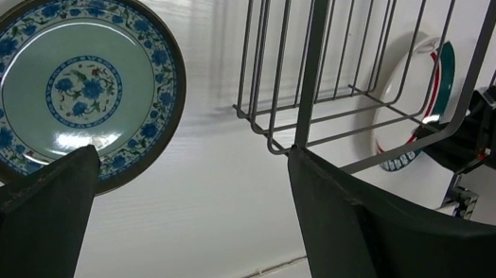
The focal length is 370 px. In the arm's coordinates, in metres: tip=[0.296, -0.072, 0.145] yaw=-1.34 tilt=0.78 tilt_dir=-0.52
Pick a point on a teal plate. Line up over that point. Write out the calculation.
Teal plate: at (79, 68)
Going straight down, the gripper lands at: (85, 80)
Gap right in the picture: about -0.004 m
Gap up in the picture: about 0.010 m
Picture right, in the arm's axes = (cos(yaw), sin(yaw)) = (cos(-1.34), sin(-1.34)) = (0.229, -0.973)
Picture up, in the arm's axes = (-sin(yaw), cos(yaw)) = (0.973, 0.229)
Move = gap right * picture right + gap up * picture up = -0.004 * (0.229, -0.973) + 0.010 * (0.973, 0.229) = (0.009, 0.006) m
New position = tip + move = (0.296, -0.072) + (0.009, 0.006) = (0.305, -0.066) m
Distance to move = sqrt(0.009^2 + 0.006^2) = 0.011 m
Already lined up (within 0.02 m)? 0.011 < 0.02, so yes
